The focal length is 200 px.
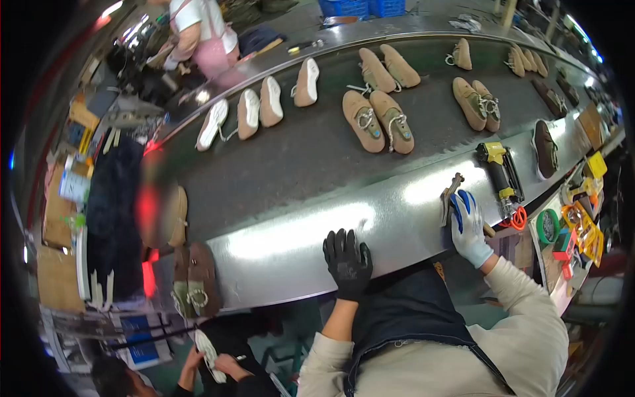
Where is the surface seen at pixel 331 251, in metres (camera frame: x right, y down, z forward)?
(0.022, 0.111, 0.462)

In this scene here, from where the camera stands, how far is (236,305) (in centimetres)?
51.7

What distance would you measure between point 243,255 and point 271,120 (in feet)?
1.50

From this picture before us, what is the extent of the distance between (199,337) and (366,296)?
70.0cm

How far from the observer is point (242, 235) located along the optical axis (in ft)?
1.84

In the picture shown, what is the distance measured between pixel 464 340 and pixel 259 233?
0.54 meters

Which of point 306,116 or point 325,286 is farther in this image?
point 306,116

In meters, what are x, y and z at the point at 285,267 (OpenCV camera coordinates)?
(-0.098, 0.169, 0.511)

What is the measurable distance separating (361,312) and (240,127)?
71.7 centimetres

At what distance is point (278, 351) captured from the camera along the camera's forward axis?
3.304ft

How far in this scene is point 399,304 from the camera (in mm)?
472

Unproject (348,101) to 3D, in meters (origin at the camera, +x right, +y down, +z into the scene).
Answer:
(0.083, -0.326, 0.588)

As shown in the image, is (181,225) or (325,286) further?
(181,225)

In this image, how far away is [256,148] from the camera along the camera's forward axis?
0.68 metres

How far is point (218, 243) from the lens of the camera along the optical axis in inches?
22.59

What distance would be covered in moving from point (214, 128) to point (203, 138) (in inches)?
2.49

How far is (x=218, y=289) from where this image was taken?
0.54 metres

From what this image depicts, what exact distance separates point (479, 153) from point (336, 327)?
613 mm

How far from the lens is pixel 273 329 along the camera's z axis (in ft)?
3.39

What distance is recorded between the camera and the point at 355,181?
1.862 ft
